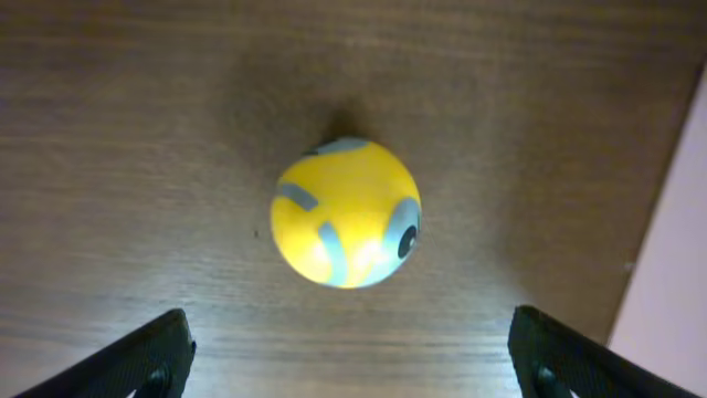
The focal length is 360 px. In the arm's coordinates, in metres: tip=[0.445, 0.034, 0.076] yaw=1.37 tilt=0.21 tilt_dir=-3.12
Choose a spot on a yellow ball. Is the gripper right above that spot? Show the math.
Yellow ball: pixel (347, 210)
Spot straight below the gripper: (356, 277)
Offset right in the image: about -0.004 m
Offset up in the image: about 0.024 m
Image right, in the arm's axes = (cos(yaw), sin(yaw)) = (cos(1.37), sin(1.37)) = (0.199, 0.980)
Image up, in the arm's axes = (-sin(yaw), cos(yaw)) = (-0.980, 0.199)
Move = offset right * image right + offset up * image up = -0.004 * (0.199, 0.980) + 0.024 * (-0.980, 0.199) = (-0.024, 0.001) m
Goal = tip + move = (0.445, 0.034) + (-0.024, 0.001) = (0.421, 0.035) m
Distance to move = sqrt((-0.024)^2 + 0.001^2) = 0.024 m
Lined up (within 0.02 m)? 0.024 >= 0.02, so no
